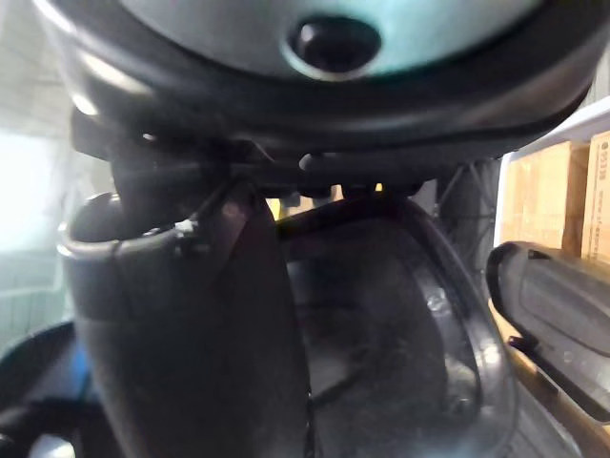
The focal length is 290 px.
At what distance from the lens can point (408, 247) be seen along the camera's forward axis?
0.132m

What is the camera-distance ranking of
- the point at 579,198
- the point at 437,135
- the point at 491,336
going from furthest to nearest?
the point at 579,198, the point at 491,336, the point at 437,135

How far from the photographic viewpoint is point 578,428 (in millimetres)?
294

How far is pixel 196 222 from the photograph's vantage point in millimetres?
52

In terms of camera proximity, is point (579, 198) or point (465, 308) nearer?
point (465, 308)

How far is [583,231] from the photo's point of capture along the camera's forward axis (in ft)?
1.094

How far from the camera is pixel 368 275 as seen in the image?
13.4 cm

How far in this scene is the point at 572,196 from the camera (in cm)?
35.5

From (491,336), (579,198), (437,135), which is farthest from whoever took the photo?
(579,198)

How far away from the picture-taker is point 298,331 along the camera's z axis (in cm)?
8.6

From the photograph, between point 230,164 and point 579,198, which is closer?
point 230,164

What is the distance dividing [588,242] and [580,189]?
7.1 centimetres

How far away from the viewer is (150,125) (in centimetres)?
5.9

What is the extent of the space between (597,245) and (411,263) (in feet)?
1.076

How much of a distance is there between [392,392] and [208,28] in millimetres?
140

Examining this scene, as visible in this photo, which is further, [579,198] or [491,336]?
[579,198]

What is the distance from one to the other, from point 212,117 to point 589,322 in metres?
0.392

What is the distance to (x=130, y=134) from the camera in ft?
0.201

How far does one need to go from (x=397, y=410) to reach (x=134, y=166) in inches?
5.24

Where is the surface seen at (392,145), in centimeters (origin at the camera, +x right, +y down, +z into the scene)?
(1.8, -1.9, 6.3)

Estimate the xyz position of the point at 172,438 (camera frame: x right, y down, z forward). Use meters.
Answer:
(-0.028, 0.041, 0.058)

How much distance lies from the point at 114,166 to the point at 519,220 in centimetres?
50.6

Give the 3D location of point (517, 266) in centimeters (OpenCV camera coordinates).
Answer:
(27.8, 4.4, 38.8)
